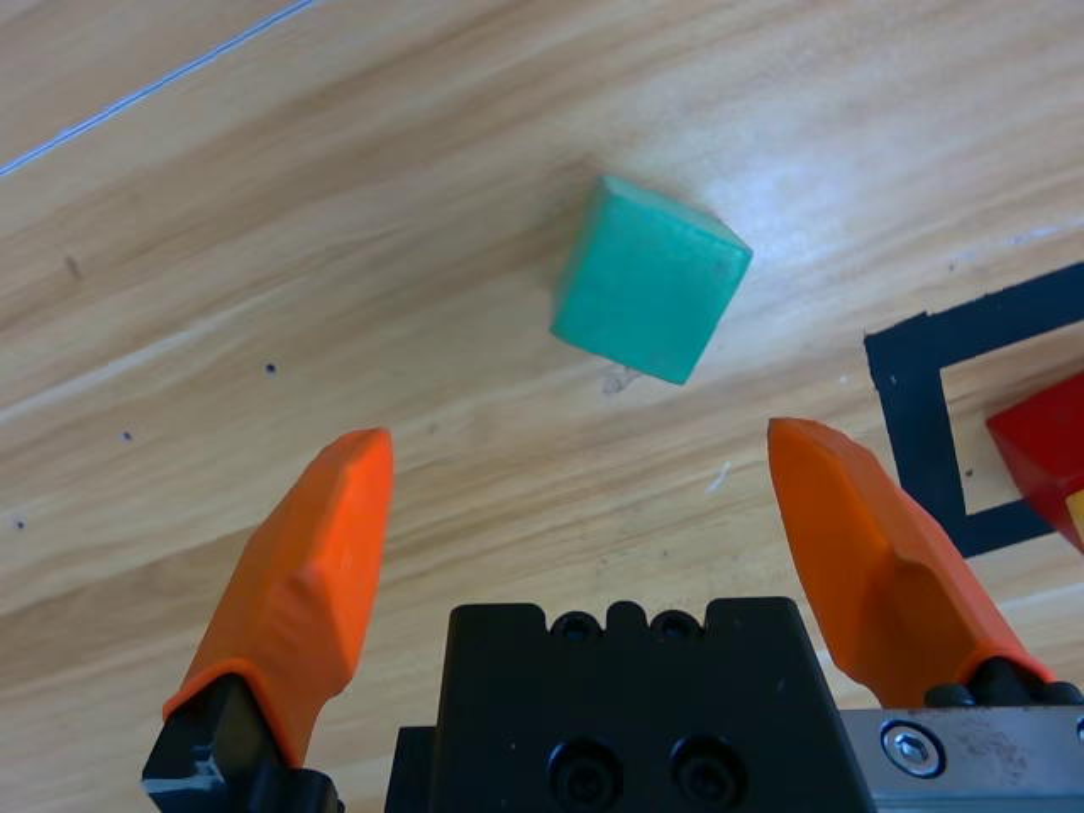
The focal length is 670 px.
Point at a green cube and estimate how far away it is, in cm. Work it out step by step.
Position in the image: (656, 270)
Opposite edges: (573, 253), (722, 312)
Size in the image = sqrt((722 - 573)^2 + (312 - 253)^2) = 160 px
True size ≈ 4.2 cm
Distance from the camera = focal length * true size / size in the image = 670 * 4.2 / 160 = 17.6 cm
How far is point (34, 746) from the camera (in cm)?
32.9
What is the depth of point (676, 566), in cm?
26.0
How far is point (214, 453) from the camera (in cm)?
24.8
